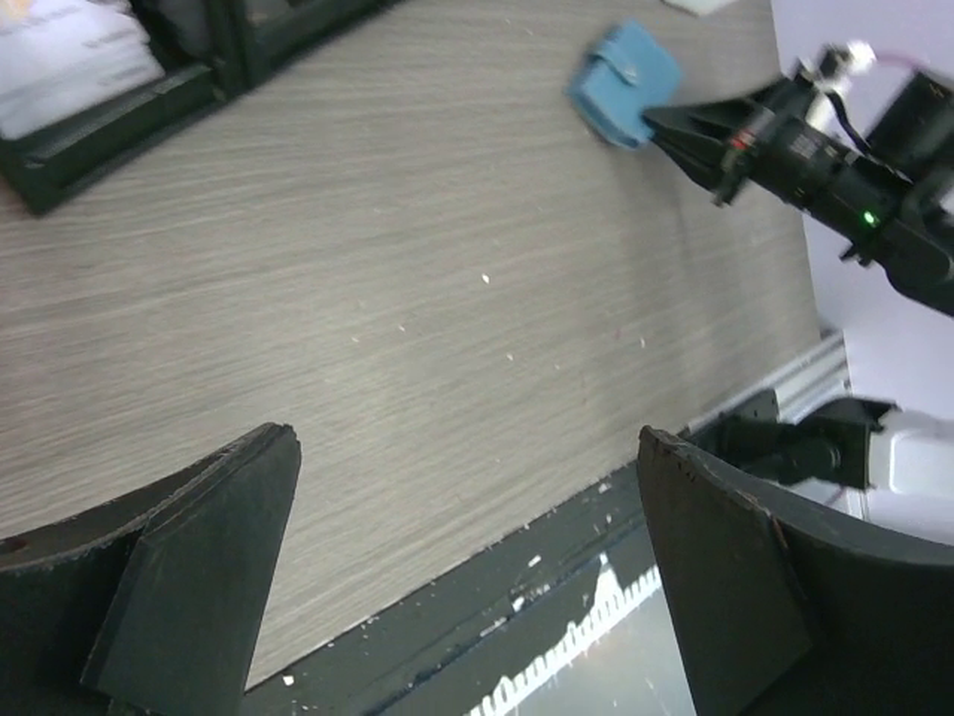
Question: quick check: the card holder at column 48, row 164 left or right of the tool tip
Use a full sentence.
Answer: Horizontally, the card holder at column 48, row 164 is offset from the gripper to the left.

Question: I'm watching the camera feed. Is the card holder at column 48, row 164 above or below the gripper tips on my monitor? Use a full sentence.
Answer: In the image, the card holder at column 48, row 164 is above the gripper tips.

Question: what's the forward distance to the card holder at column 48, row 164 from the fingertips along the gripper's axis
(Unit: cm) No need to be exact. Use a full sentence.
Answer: Along the gripper's pointing direction, the card holder at column 48, row 164 lies ahead of the fingertips by 14 centimeters.

